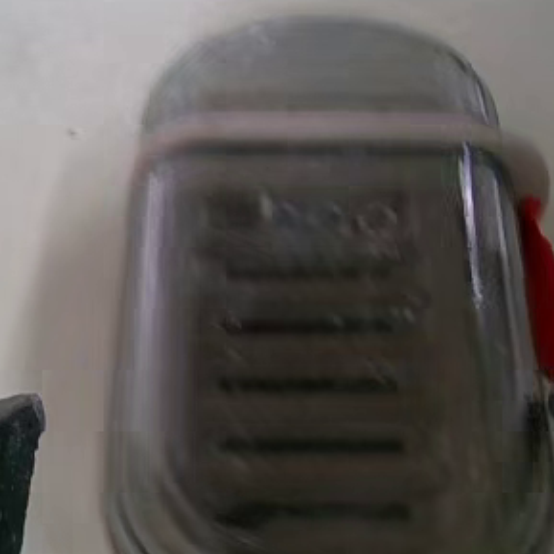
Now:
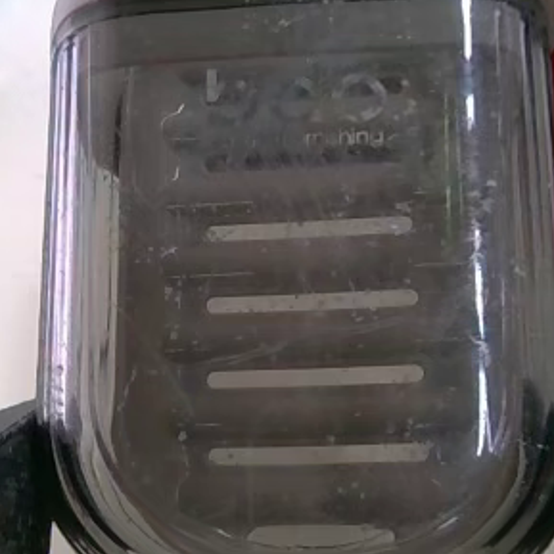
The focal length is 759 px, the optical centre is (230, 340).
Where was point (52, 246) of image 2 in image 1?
moved
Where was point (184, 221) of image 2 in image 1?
moved
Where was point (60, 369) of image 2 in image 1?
moved
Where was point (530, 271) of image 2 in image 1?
moved
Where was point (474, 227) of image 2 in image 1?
moved
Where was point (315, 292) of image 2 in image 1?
moved
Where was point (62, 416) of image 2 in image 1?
moved
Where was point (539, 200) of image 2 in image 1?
moved
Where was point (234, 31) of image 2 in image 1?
moved
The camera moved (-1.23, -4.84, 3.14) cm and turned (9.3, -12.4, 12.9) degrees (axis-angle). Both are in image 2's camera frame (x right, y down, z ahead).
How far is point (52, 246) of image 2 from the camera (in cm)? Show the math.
In image 1: it moved, so can't triangulate
Depth ≈ 9.7 cm
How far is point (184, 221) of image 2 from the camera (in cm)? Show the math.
In image 1: it moved, so can't triangulate
Depth ≈ 9.0 cm
